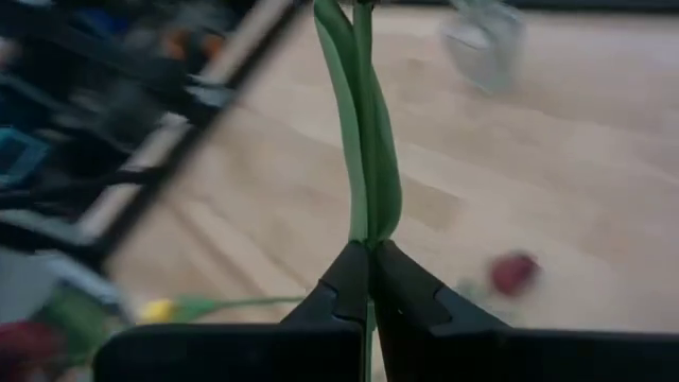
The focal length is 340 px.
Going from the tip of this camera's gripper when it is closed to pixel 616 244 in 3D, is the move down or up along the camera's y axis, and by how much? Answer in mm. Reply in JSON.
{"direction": "down", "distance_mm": 30}

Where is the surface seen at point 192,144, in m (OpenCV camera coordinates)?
(-0.320, -0.102, 0.733)

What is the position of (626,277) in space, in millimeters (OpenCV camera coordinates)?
(256, 76, 305)

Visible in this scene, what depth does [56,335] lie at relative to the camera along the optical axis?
2.077ft

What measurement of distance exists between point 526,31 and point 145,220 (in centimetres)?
75.2

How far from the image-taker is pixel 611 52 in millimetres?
408

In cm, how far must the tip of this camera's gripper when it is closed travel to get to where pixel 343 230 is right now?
35.7

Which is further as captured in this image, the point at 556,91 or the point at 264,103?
the point at 264,103

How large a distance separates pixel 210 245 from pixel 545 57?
568 mm

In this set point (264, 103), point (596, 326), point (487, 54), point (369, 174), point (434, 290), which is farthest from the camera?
point (264, 103)

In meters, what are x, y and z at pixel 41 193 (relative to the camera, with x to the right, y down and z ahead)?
(-0.507, 0.002, 0.573)

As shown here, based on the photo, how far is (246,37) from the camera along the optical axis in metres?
0.839

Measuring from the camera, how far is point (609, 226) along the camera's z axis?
32.9 cm

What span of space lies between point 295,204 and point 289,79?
304 millimetres

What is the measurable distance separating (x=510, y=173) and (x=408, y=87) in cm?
21.6

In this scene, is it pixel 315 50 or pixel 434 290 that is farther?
pixel 315 50

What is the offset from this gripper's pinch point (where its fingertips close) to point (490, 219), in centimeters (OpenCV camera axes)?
(15.7, 1.1, 27.4)

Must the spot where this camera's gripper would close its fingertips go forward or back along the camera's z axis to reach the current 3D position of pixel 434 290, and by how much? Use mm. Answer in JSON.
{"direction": "back", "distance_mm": 38}

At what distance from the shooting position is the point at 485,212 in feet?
1.276

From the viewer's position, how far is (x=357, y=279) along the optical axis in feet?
0.246

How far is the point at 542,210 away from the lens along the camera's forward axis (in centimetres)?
36.3

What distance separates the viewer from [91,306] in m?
0.627

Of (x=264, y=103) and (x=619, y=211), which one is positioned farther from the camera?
(x=264, y=103)

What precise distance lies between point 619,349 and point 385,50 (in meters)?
0.624

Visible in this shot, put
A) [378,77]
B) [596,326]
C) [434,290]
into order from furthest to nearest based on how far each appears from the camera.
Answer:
1. [378,77]
2. [596,326]
3. [434,290]

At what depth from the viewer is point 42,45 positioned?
2.039 ft

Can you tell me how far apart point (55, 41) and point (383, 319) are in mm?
808
